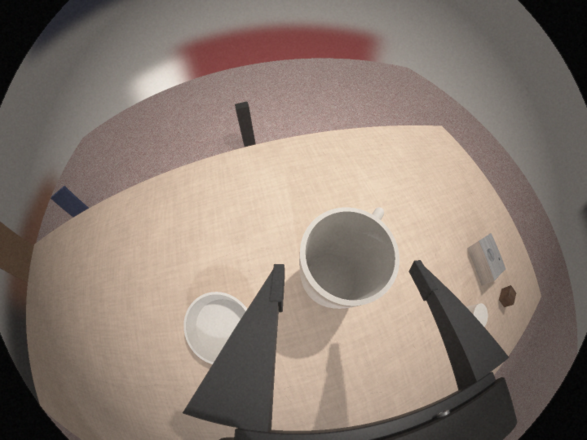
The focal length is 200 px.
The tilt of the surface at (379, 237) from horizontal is 90 deg.
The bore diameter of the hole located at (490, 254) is 21 millimeters.
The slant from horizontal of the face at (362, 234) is 89 deg.
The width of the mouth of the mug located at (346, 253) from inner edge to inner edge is 67 millimeters.
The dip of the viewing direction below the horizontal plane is 61 deg.
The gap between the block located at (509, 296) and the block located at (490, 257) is 33 millimeters.
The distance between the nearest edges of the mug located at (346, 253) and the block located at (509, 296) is 265 millimeters.
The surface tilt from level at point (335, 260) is 1 deg.
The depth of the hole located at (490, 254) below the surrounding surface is 6 millimeters.
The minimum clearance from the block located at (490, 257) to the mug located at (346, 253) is 186 millimeters.
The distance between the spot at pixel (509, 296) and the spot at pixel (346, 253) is 296 millimeters.
